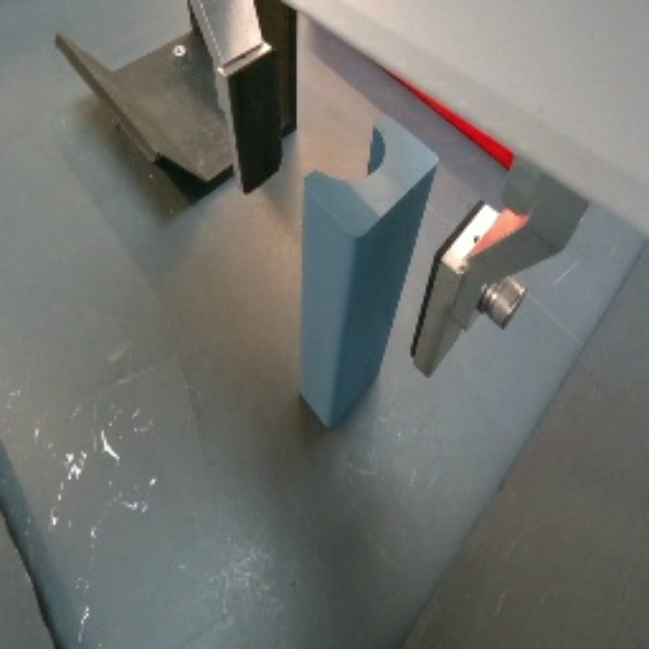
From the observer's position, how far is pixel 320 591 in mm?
159

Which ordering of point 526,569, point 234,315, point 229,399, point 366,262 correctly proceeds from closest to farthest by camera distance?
point 366,262
point 526,569
point 229,399
point 234,315

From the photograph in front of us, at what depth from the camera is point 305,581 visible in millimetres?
161

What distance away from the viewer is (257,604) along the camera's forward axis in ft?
0.512

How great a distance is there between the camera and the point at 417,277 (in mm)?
230

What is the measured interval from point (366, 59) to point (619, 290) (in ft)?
0.732

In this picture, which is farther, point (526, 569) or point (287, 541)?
point (287, 541)

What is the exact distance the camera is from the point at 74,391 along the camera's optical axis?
0.190 meters

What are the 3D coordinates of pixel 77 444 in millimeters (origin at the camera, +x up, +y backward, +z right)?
(-41, -179, -110)

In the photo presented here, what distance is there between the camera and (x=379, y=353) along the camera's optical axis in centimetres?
18.1

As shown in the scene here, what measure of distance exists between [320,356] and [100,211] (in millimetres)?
169

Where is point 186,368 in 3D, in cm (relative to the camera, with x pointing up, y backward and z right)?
(-1.7, -19.8, -6.6)

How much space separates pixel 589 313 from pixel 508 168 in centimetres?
9.4

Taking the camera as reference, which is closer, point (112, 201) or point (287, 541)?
point (287, 541)

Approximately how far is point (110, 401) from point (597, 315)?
264 millimetres

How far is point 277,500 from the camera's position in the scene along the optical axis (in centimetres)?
17.3

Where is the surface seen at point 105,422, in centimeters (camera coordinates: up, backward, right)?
(-3.4, -18.5, -10.0)

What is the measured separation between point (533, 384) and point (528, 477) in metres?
0.050

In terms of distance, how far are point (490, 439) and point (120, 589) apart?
0.170 metres

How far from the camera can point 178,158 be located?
0.236 metres

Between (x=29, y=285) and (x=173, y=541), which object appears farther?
(x=29, y=285)

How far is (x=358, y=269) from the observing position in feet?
0.383

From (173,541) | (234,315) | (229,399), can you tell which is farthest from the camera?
(234,315)
